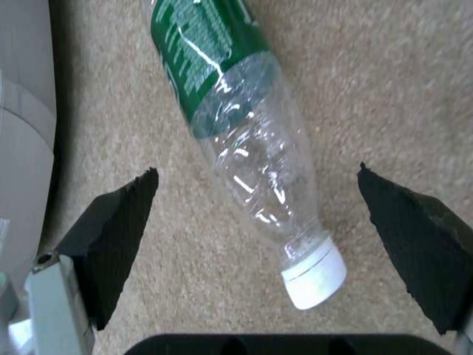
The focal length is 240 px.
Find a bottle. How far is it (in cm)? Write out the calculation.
Pixel: (237, 123)
Edge pixels: (210, 161), (302, 122)
Size in the image = √((302 − 210)² + (161 − 122)²) = 100 px
True size ≈ 5.2 cm
Depth = focal length × true size / size in the image = 240 × 5.2 / 100 = 12.5 cm
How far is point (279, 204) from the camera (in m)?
0.123
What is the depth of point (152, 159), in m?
0.232
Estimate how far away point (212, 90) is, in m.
0.125
